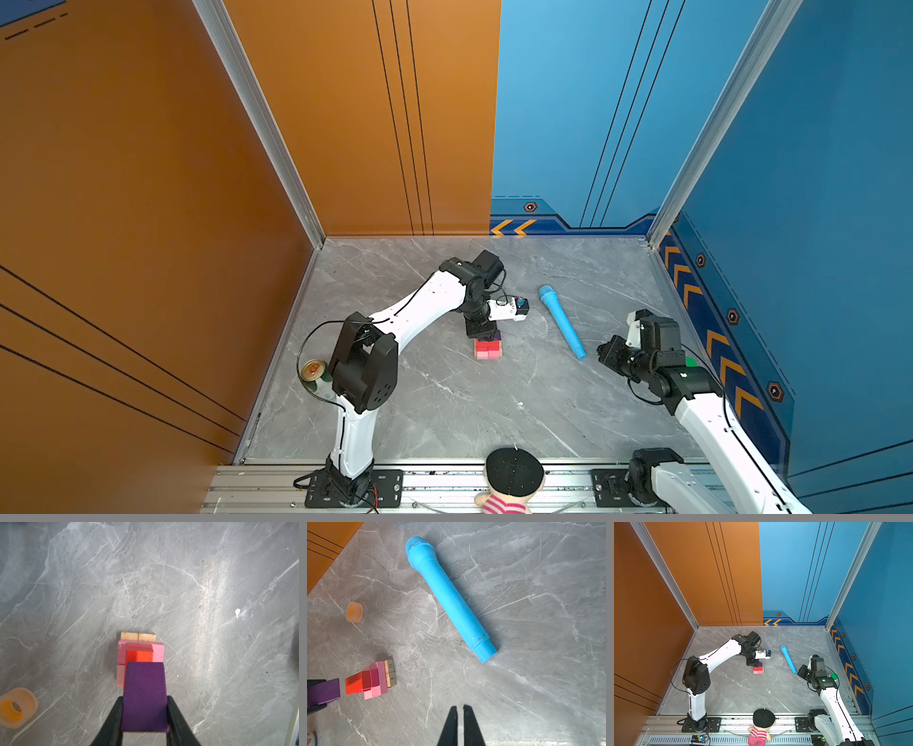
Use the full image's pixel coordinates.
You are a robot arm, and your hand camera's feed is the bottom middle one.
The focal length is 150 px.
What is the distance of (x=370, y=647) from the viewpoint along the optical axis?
1.229 ft

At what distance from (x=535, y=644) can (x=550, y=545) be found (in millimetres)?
116

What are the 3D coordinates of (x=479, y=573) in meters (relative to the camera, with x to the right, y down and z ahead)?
(0.035, -0.089, 0.229)

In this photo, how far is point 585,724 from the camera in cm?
15.3

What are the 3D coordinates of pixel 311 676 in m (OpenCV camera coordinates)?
(-0.523, 0.144, 0.564)

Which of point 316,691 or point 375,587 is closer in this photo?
point 316,691

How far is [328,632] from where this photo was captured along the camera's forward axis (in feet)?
1.698

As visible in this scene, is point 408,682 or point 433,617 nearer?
point 433,617

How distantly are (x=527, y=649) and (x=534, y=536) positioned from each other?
0.457 ft

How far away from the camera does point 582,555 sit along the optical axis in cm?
16.1

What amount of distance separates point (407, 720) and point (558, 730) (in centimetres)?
24.7

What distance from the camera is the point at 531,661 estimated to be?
183mm

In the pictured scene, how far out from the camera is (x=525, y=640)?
188 millimetres

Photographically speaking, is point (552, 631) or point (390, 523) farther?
point (390, 523)

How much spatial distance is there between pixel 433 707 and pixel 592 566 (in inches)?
11.14

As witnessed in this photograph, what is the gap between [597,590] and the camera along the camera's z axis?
0.501ft

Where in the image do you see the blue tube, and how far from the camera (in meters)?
[450,600], 0.213 meters

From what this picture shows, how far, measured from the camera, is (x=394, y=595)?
33.9 cm
